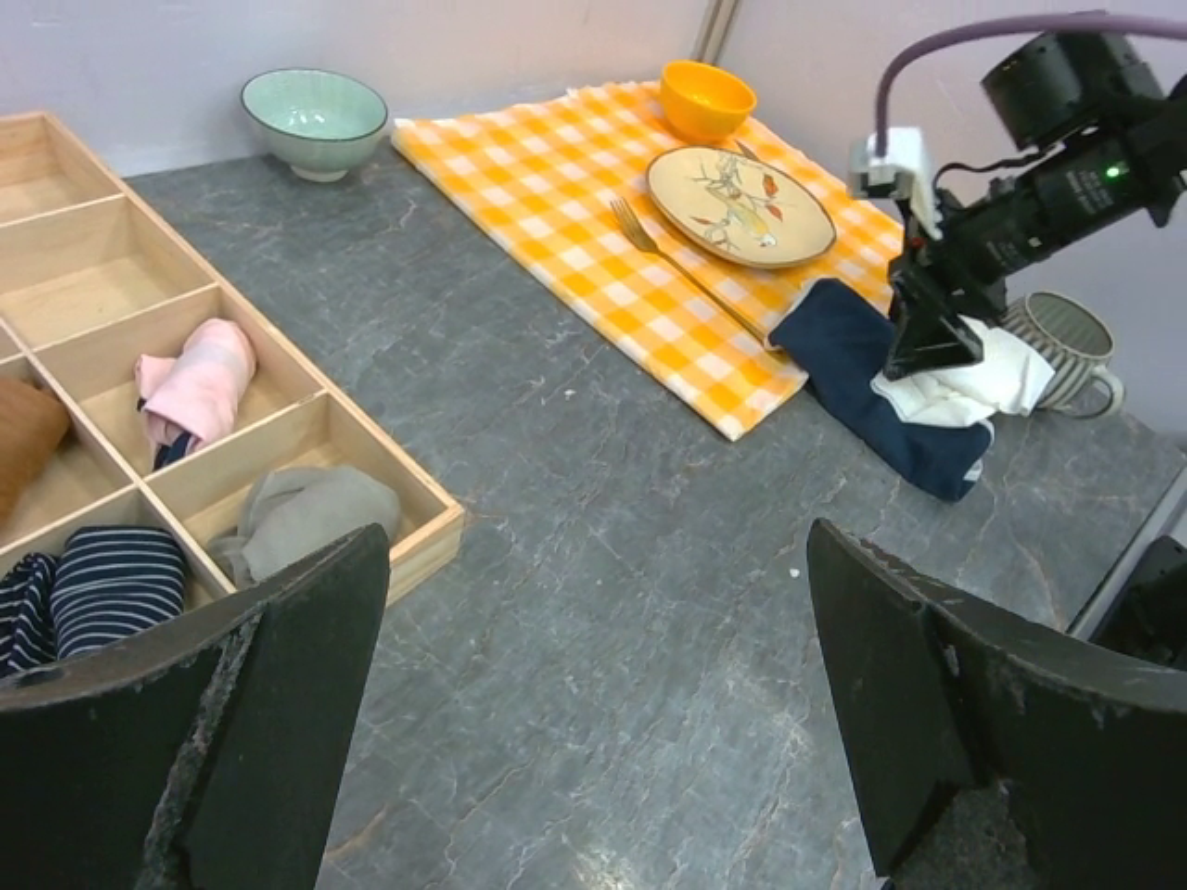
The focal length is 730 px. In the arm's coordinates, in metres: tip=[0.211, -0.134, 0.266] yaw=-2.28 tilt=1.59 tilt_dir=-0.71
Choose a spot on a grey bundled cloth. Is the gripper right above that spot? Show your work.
Grey bundled cloth: at (299, 510)
Where the gripper would land: (476, 838)
Offset right in the picture ≈ -0.106 m
Offset up in the picture ≈ 0.125 m
Picture right, in the arm's axes = (cos(yaw), sin(yaw)) = (cos(-2.28), sin(-2.28)) = (-0.651, -0.759)
Picture up, in the arm's axes = (-sin(yaw), cos(yaw)) = (0.759, -0.651)
Move = offset right × picture right + offset up × picture up = -0.106 × (-0.651, -0.759) + 0.125 × (0.759, -0.651) = (0.164, -0.001) m
Goal = tip + move = (0.211, -0.134) + (0.164, -0.001) = (0.375, -0.135) m
Distance to move = √(0.164² + (-0.001)²) = 0.164 m
Lined up (within 0.02 m)? 0.164 ≥ 0.02, so no
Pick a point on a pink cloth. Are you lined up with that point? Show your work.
Pink cloth: at (191, 394)
Where the gripper would land: (476, 838)
Offset right in the picture ≈ -0.183 m
Offset up in the picture ≈ 0.199 m
Picture right, in the arm's axes = (cos(yaw), sin(yaw)) = (cos(-2.28), sin(-2.28)) = (-0.651, -0.759)
Picture up, in the arm's axes = (-sin(yaw), cos(yaw)) = (0.759, -0.651)
Move = offset right × picture right + offset up × picture up = -0.183 × (-0.651, -0.759) + 0.199 × (0.759, -0.651) = (0.270, 0.009) m
Goal = tip + move = (0.211, -0.134) + (0.270, 0.009) = (0.481, -0.125) m
Distance to move = √(0.270² + 0.009²) = 0.270 m
Lined up (within 0.02 m)? 0.270 ≥ 0.02, so no
